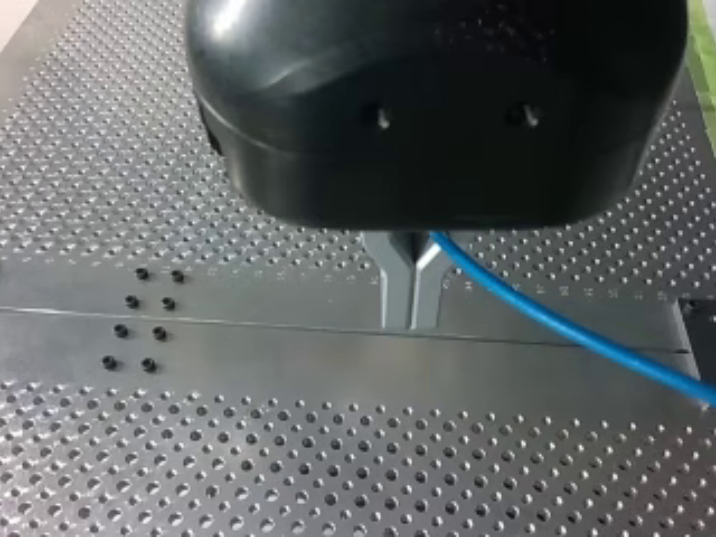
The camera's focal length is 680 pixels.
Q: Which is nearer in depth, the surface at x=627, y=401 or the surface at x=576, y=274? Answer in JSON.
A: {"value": "surface at x=627, y=401"}
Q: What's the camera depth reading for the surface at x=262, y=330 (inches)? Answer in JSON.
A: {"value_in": 21.3}
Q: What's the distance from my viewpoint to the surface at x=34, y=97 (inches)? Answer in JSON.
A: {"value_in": 29.2}
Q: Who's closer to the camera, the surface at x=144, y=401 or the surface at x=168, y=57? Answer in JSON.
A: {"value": "surface at x=144, y=401"}
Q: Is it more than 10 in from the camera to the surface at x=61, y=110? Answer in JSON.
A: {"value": true}
